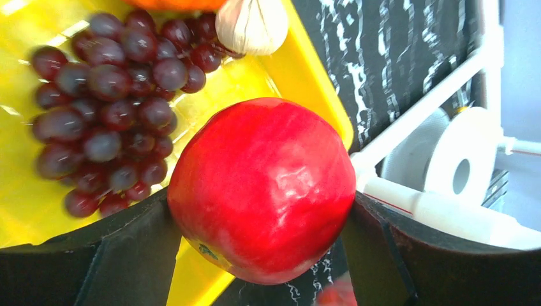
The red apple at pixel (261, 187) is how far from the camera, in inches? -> 3.6 in
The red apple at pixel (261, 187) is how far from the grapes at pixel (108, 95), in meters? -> 0.118 m
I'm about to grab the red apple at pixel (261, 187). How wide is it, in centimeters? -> 6.9 cm
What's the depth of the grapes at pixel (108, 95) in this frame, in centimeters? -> 15.5 cm
